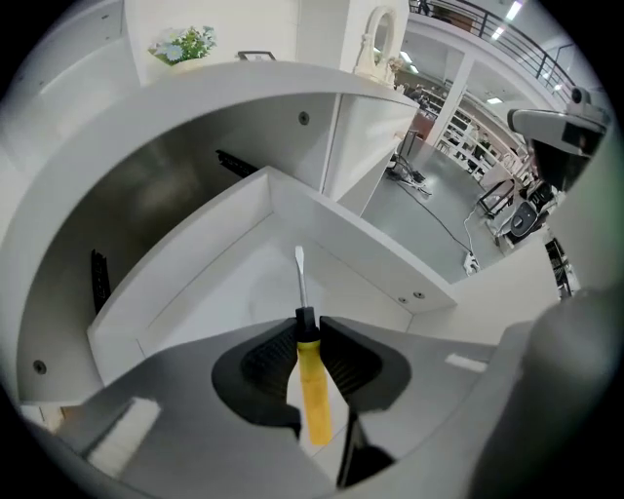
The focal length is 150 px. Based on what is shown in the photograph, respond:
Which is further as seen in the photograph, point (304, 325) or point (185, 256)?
point (185, 256)

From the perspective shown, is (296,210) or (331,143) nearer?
(331,143)

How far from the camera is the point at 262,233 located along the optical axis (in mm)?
221

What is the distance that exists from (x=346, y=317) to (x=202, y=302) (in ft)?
0.621

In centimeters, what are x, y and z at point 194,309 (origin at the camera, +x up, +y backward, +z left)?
(-8.3, -15.6, 15.0)

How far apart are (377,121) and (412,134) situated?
8.483 ft

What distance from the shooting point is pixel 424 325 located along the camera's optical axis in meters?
0.150

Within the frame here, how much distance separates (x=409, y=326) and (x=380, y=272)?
0.322ft

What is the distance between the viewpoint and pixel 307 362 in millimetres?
104

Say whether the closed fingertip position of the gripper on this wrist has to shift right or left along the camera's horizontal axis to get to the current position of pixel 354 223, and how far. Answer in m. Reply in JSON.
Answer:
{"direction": "right", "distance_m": 0.040}

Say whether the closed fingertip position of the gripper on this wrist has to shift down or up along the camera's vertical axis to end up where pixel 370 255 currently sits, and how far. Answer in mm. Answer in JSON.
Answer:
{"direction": "up", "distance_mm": 43}

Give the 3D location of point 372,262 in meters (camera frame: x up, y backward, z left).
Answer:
(-0.019, -0.168, -0.077)

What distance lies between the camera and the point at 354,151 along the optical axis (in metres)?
0.161

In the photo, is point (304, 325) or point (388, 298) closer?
point (304, 325)

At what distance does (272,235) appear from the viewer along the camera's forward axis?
22.1 centimetres

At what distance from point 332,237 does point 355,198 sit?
2.360 feet

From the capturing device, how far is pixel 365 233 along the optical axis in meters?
0.148

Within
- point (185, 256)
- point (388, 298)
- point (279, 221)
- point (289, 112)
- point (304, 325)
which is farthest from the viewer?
point (279, 221)

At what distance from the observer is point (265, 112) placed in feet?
0.459

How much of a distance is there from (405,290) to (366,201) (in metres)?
0.721

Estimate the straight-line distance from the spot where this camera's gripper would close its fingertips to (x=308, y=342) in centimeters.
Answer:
2.4

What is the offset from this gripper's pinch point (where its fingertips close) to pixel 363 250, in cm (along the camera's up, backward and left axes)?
(4.9, -5.6, -5.5)

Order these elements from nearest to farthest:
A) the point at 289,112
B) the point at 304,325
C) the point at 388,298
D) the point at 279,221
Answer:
the point at 304,325 < the point at 289,112 < the point at 388,298 < the point at 279,221

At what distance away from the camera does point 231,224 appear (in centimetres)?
18.4

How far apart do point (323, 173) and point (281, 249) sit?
0.117 m

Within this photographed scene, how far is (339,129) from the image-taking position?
11.8 centimetres

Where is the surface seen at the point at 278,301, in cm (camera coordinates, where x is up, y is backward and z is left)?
(-6.9, -17.7, 3.9)
